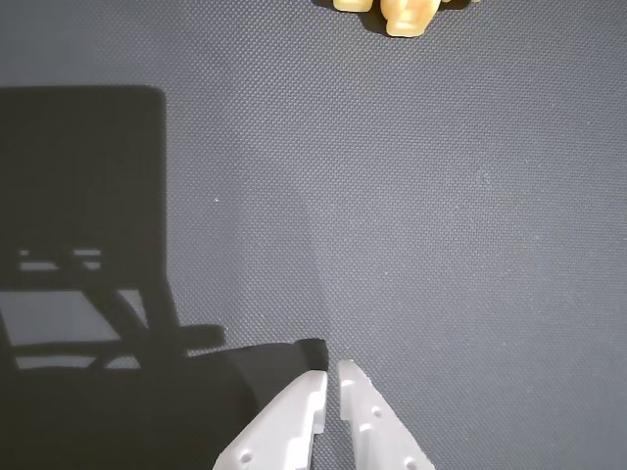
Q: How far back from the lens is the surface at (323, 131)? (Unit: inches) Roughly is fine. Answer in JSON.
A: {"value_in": 5}
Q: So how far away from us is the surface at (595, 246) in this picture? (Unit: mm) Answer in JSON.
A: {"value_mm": 130}
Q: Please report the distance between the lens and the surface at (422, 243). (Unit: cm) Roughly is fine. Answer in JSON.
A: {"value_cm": 13}
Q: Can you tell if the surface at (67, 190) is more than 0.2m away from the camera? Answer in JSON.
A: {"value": false}
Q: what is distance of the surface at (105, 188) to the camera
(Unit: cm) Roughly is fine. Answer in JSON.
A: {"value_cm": 12}
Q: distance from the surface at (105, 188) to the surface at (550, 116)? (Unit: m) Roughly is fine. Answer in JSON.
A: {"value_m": 0.11}
